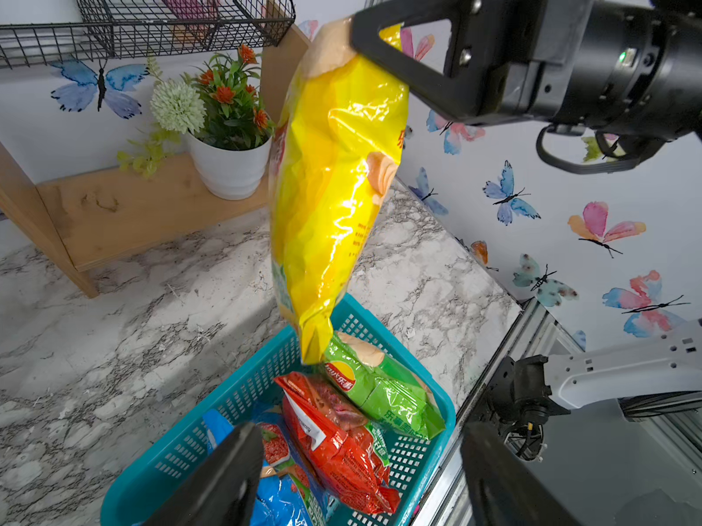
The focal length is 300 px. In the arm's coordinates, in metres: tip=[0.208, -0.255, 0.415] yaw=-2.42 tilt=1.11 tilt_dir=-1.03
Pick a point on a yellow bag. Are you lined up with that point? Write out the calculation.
Yellow bag: pixel (338, 141)
Going straight down, the gripper lands at: (281, 470)
Error right in the picture ≈ -0.016 m, ignoring height (the point only appears right of the landing spot because of the viewpoint)
Error up in the picture ≈ 0.136 m
Picture right, in the arm's axes = (cos(yaw), sin(yaw)) = (cos(-2.42), sin(-2.42)) = (-0.751, -0.661)
Picture up, in the arm's axes = (-sin(yaw), cos(yaw)) = (0.661, -0.751)
Move = error right × picture right + error up × picture up = -0.016 × (-0.751, -0.661) + 0.136 × (0.661, -0.751) = (0.102, -0.092) m
New position = tip + move = (0.208, -0.255) + (0.102, -0.092) = (0.310, -0.347) m
Distance to move = √(0.102² + (-0.092)²) = 0.137 m
Lined up (within 0.02 m)? 0.137 ≥ 0.02, so no
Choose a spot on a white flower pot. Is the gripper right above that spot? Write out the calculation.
White flower pot: pixel (229, 169)
Going straight down, the gripper lands at: (281, 470)
Error right in the picture ≈ -0.127 m
Error up in the picture ≈ 0.351 m
Picture right, in the arm's axes = (cos(yaw), sin(yaw)) = (cos(-2.42), sin(-2.42)) = (-0.751, -0.661)
Picture up, in the arm's axes = (-sin(yaw), cos(yaw)) = (0.661, -0.751)
Move = error right × picture right + error up × picture up = -0.127 × (-0.751, -0.661) + 0.351 × (0.661, -0.751) = (0.327, -0.180) m
New position = tip + move = (0.208, -0.255) + (0.327, -0.180) = (0.535, -0.435) m
Distance to move = √(0.327² + (-0.180)²) = 0.373 m
Lined up (within 0.02 m)? 0.373 ≥ 0.02, so no
